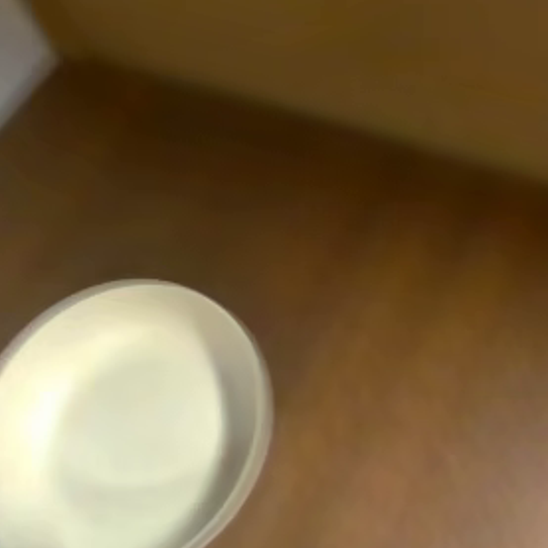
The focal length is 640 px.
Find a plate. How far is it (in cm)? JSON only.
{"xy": [119, 426], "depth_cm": 45.4}
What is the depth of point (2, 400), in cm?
44.0
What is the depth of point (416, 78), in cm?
45.9
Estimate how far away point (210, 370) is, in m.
0.46
